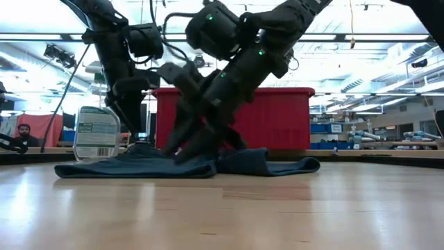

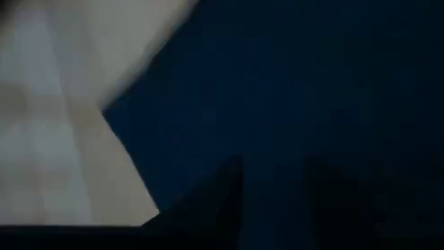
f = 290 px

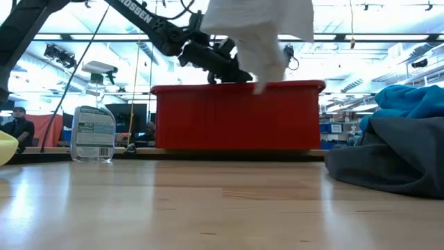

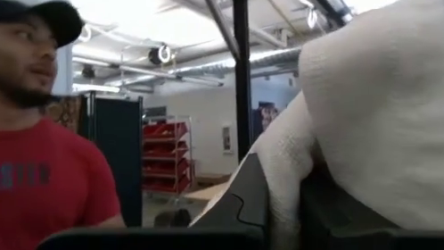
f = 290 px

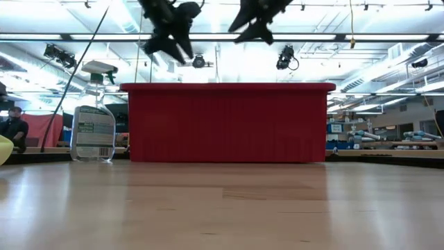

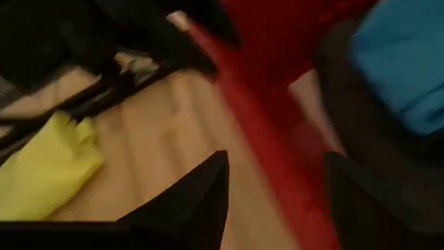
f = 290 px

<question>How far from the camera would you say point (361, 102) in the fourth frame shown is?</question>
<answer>roughly 7.4cm</answer>
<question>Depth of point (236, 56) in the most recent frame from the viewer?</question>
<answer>roughly 41.9cm</answer>
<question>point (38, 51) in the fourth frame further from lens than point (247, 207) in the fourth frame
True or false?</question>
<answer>true</answer>
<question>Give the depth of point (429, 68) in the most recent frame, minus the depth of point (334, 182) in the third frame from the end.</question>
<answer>19.6cm</answer>
